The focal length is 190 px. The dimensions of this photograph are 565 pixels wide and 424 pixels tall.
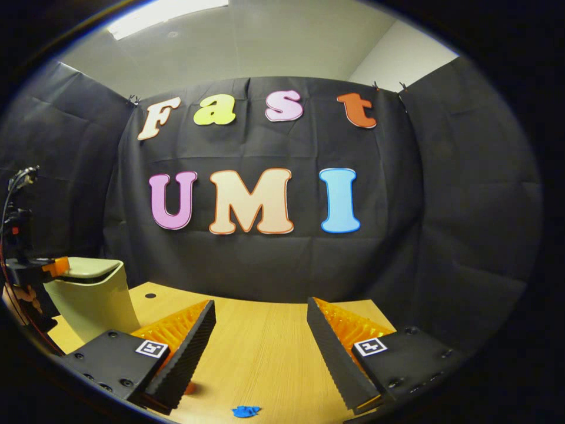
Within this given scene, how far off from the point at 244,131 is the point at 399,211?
788mm

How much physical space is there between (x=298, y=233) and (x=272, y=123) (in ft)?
1.916

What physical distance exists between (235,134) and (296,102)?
393 mm

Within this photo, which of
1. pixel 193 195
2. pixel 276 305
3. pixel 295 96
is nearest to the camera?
pixel 276 305

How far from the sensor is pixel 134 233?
2.553 feet

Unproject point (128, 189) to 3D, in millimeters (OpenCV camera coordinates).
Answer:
(-826, -169, 811)

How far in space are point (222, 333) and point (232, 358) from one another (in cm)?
12.5

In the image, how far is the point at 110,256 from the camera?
76.6cm

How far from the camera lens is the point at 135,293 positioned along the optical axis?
581 mm

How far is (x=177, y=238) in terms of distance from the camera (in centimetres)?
75.2

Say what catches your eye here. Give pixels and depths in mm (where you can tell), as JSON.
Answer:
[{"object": "wooden desk", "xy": [262, 353], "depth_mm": 368}, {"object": "pale green garbage bin", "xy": [93, 297]}]

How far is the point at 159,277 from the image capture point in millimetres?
748

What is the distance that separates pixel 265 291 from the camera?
28.01 inches

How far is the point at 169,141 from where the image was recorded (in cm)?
83.2

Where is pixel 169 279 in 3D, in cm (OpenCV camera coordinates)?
(-52.0, 35.0, 74.2)

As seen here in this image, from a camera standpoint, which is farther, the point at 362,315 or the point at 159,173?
the point at 159,173

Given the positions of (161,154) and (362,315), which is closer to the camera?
(362,315)

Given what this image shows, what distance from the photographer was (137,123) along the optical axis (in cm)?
89.6
